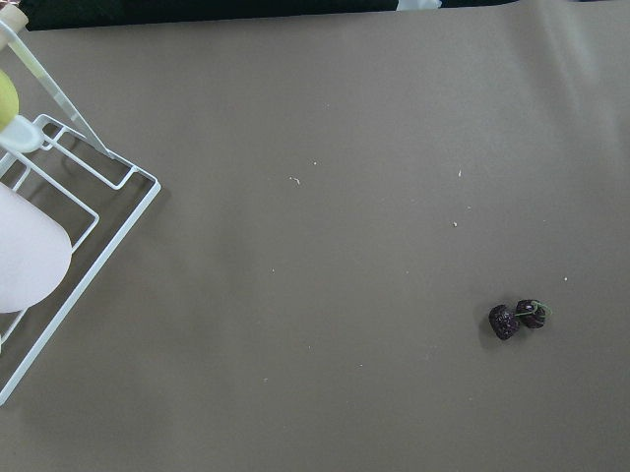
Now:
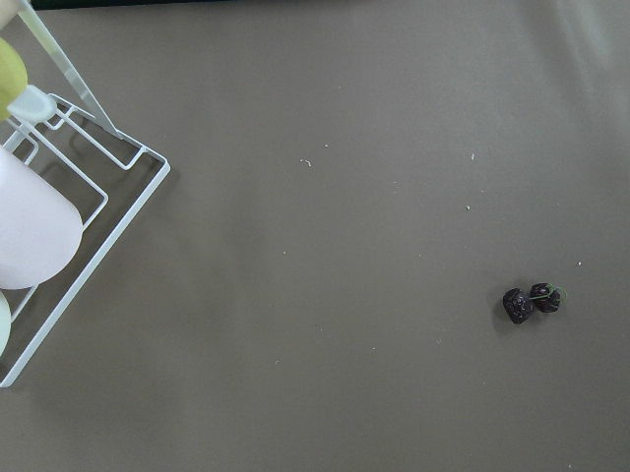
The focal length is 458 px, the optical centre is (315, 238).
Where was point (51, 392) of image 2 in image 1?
[43, 411]
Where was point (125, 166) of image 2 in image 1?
[116, 186]
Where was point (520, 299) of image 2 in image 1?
[506, 315]
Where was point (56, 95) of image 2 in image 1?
[48, 116]
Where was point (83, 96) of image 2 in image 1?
[73, 119]
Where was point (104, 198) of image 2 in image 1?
[95, 218]
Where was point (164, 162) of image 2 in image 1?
[155, 181]
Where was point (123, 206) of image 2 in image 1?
[114, 225]
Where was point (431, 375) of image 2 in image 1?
[418, 391]
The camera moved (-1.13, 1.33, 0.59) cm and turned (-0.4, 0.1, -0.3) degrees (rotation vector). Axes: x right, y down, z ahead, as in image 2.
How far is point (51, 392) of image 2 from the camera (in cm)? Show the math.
In image 1: (43, 411)
Lens distortion: small
Without the rotation = (43, 411) rotated by (0.4, -0.1, 0.3) degrees = (42, 406)
Parallax in y = 406 - 392 = 14 px
Pixels from centre = 406 - 238 = 168 px
Depth = (focal length · move down - pixels from centre · move ahead) / parallax = (458 · 1.33 - 168 · 0.59) / 14 = (609.14 - 99.12) / 14 = 510.02 / 14 = 36.4 cm
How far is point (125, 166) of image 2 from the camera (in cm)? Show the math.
In image 1: (116, 186)
Lens distortion: small
Without the rotation = (116, 186) rotated by (0.4, -0.1, 0.3) degrees = (115, 182)
Parallax in y = 182 - 166 = 16 px
Pixels from centre = 182 - 238 = -56 px
Depth = (focal length · move down - pixels from centre · move ahead) / parallax = (458 · 1.33 - (-56) · 0.59) / 16 = (609.14 - (-33.04)) / 16 = 642.18 / 16 = 40.1 cm
